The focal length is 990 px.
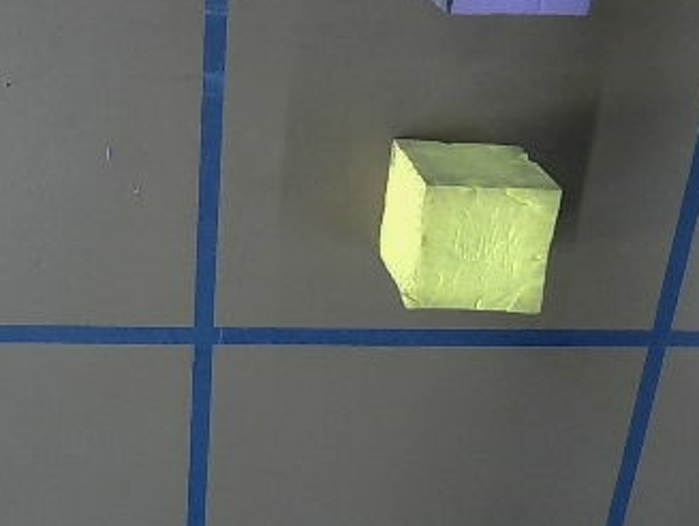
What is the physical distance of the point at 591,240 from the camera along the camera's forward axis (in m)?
0.509

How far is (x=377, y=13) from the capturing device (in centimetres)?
44.2

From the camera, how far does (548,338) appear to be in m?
0.532

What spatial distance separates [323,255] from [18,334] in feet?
0.519

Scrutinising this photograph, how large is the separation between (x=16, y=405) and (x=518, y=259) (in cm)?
26.4

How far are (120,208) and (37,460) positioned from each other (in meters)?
0.154

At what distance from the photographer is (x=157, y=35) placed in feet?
1.412

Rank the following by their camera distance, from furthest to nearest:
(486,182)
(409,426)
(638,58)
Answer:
1. (409,426)
2. (638,58)
3. (486,182)

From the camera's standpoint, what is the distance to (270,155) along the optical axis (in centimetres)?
46.3

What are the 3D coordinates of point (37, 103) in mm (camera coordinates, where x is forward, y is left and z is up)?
(435, 142, 72)

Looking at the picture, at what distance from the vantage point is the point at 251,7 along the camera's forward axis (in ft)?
1.416

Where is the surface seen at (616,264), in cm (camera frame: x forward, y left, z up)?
(51.8, -13.4, 0.0)

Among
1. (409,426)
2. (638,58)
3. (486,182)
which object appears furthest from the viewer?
(409,426)

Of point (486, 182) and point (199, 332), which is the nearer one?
point (486, 182)

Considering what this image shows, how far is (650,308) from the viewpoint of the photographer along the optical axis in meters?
0.532

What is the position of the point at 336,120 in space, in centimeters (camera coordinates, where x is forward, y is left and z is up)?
(46.1, 0.6, 6.6)

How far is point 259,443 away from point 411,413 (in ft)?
0.271

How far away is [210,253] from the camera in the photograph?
18.94 inches

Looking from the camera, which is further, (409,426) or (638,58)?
(409,426)

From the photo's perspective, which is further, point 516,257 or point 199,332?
point 199,332

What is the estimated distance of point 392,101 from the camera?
0.461 metres

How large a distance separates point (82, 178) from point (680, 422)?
34.9 centimetres
